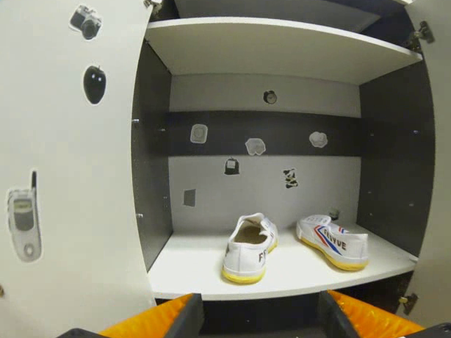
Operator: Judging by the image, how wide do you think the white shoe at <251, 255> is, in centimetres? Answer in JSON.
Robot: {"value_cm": 6.2}
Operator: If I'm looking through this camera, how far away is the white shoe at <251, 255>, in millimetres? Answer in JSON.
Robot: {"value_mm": 322}
